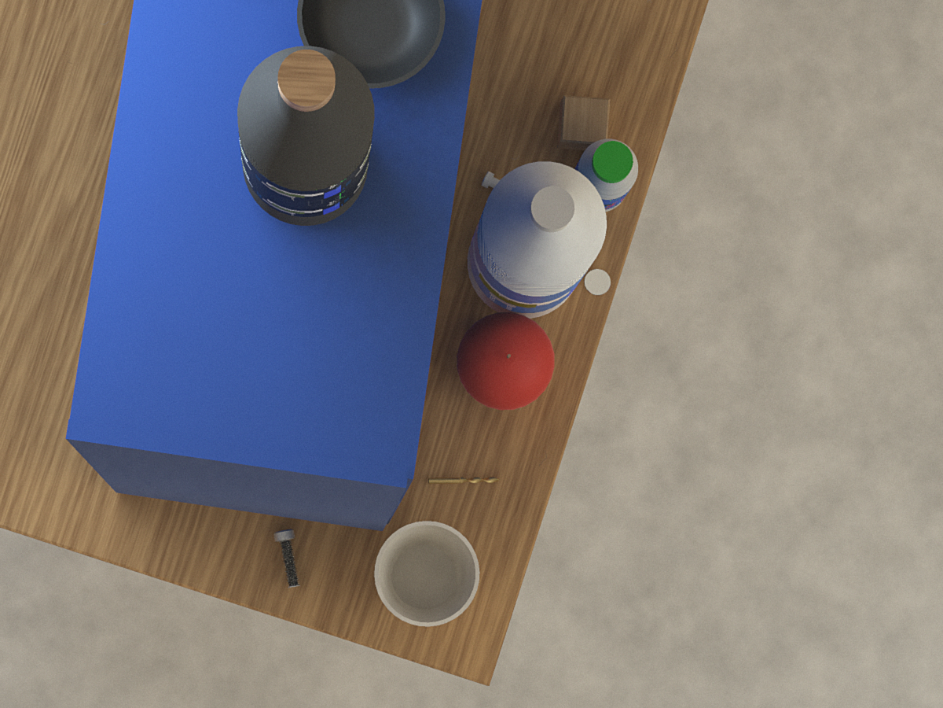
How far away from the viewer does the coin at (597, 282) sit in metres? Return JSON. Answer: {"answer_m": 2.72}
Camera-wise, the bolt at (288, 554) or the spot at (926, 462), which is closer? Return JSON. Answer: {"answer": "bolt at (288, 554)"}
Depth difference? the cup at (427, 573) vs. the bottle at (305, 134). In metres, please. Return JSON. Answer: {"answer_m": 0.79}
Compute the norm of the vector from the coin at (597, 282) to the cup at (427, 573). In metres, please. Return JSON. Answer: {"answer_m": 0.26}
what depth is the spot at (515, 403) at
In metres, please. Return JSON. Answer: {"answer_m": 2.66}
